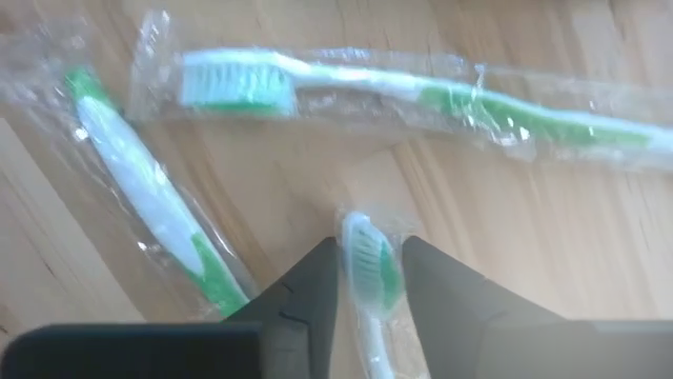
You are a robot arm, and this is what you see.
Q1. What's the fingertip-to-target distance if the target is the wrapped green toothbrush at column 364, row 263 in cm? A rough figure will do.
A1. 1 cm

